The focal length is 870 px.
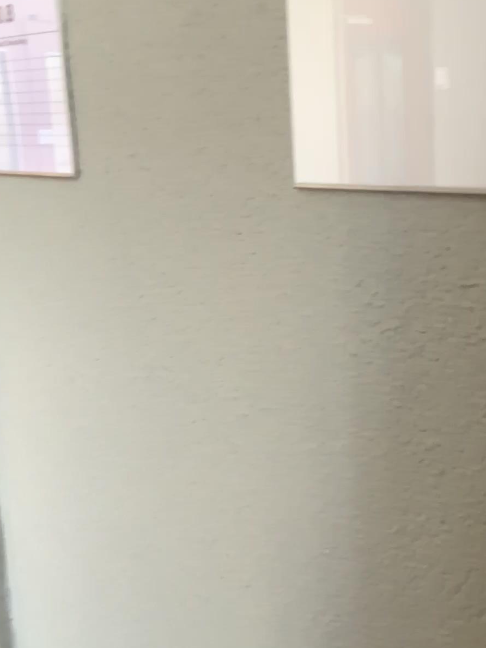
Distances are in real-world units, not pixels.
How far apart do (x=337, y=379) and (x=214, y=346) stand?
0.16 m

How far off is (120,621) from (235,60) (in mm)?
723

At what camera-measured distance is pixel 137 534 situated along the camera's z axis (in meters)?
1.05

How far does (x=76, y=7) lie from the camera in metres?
0.93

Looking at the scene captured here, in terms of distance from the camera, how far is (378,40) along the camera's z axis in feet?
2.17

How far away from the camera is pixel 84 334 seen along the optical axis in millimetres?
1047

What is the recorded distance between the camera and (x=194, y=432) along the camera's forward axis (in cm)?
93

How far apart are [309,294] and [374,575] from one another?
263mm

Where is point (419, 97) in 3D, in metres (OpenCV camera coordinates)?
(0.13, -0.17, 0.65)

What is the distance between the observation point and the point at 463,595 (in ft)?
2.36

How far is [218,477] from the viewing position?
919 millimetres

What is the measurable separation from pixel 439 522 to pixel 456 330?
0.17 m

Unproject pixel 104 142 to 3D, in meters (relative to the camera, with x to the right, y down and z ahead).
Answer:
(-0.15, -0.20, 0.94)

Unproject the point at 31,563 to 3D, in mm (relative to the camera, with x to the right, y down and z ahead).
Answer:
(-303, 343, 1271)

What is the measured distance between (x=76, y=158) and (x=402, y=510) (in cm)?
53

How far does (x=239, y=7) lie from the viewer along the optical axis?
76 centimetres

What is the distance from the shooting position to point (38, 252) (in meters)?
1.08
